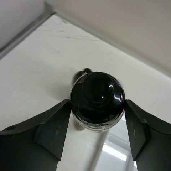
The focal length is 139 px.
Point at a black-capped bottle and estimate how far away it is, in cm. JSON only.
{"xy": [97, 96], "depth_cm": 11.5}
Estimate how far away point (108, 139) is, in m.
0.42
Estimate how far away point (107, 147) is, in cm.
40.7
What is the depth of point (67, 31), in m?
0.58
